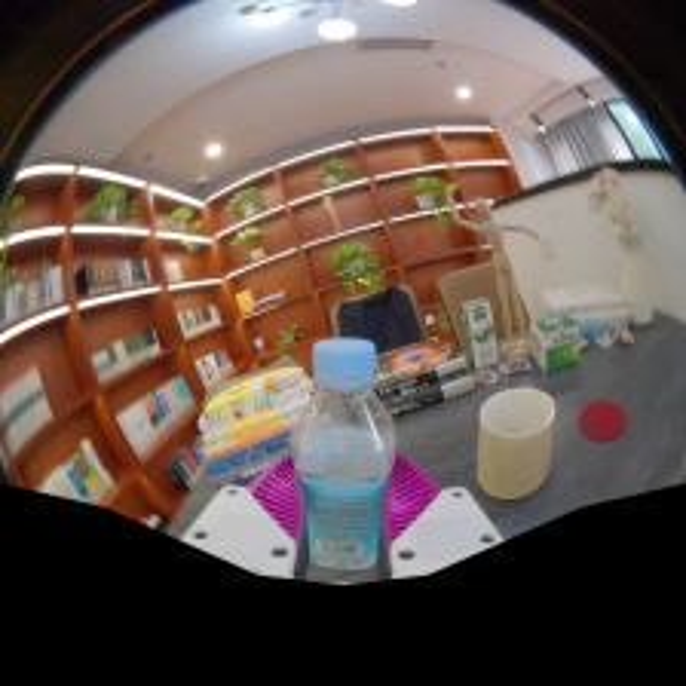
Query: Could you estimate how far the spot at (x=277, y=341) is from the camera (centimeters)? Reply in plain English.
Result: The camera sees the spot at (x=277, y=341) at a depth of 265.8 centimeters.
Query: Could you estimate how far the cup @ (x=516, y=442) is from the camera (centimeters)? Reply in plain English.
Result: The camera sees the cup @ (x=516, y=442) at a depth of 17.3 centimeters.
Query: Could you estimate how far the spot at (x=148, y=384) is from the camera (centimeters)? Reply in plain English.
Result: The camera sees the spot at (x=148, y=384) at a depth of 140.4 centimeters.
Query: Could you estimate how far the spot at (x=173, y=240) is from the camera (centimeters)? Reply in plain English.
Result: The camera sees the spot at (x=173, y=240) at a depth of 192.9 centimeters.
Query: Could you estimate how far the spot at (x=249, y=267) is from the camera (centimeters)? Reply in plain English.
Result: The camera sees the spot at (x=249, y=267) at a depth of 236.4 centimeters.
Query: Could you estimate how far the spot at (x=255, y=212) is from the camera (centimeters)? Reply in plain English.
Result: The camera sees the spot at (x=255, y=212) at a depth of 220.7 centimeters.
